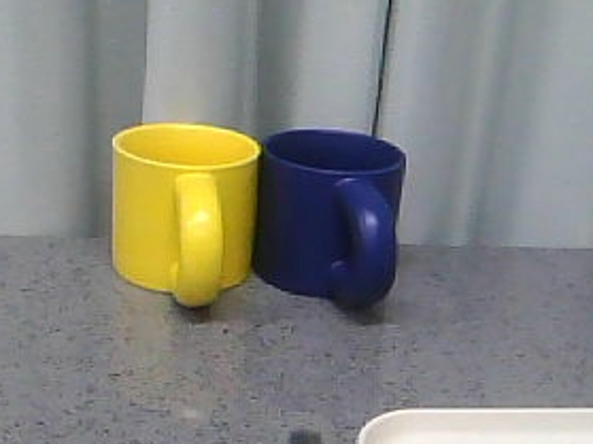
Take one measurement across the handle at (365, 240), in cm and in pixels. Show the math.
Physical size: about 7.0 cm
Edge pixels: (362, 307), (368, 184)
Apparent size = sqrt((368 - 362)^2 + (307 - 184)^2) = 123 px
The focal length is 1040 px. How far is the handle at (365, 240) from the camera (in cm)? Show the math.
Depth = focal length * physical size / apparent size = 1040 * 7.0 / 123 = 59.2 cm
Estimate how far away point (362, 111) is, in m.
0.677
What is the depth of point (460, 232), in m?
0.727
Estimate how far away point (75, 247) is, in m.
0.676
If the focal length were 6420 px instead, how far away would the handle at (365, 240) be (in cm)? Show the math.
Depth = focal length * physical size / apparent size = 6420 * 7.0 / 123 = 365.4 cm
